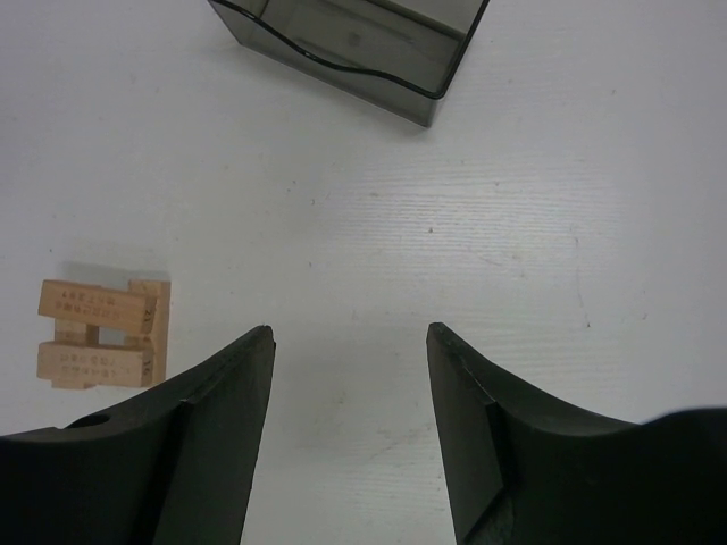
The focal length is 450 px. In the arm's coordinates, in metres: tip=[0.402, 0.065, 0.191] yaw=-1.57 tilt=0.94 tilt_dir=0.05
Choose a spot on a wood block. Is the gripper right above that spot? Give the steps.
Wood block: pixel (94, 305)
Spot straight below the gripper: (376, 318)
Offset right in the picture ≈ -0.186 m
Offset up in the picture ≈ 0.011 m
Picture right, in the arm's axes = (cos(yaw), sin(yaw)) = (cos(-1.57), sin(-1.57)) = (0.001, -1.000)
Picture up, in the arm's axes = (-sin(yaw), cos(yaw)) = (1.000, 0.001)
Move = offset right * picture right + offset up * picture up = -0.186 * (0.001, -1.000) + 0.011 * (1.000, 0.001) = (0.011, 0.186) m
New position = tip + move = (0.402, 0.065) + (0.011, 0.186) = (0.413, 0.251) m
Distance to move = sqrt(0.011^2 + 0.186^2) = 0.186 m
Lined up (within 0.02 m)? 0.186 >= 0.02, so no
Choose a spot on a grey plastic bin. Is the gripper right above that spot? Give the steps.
Grey plastic bin: pixel (387, 51)
Spot straight below the gripper: (376, 318)
Offset right in the picture ≈ 0.012 m
Offset up in the picture ≈ 0.184 m
Picture right, in the arm's axes = (cos(yaw), sin(yaw)) = (cos(-1.57), sin(-1.57)) = (0.001, -1.000)
Picture up, in the arm's axes = (-sin(yaw), cos(yaw)) = (1.000, 0.001)
Move = offset right * picture right + offset up * picture up = 0.012 * (0.001, -1.000) + 0.184 * (1.000, 0.001) = (0.184, -0.012) m
New position = tip + move = (0.402, 0.065) + (0.184, -0.012) = (0.586, 0.053) m
Distance to move = sqrt(0.184^2 + (-0.012)^2) = 0.184 m
Lined up (within 0.02 m)? 0.184 >= 0.02, so no
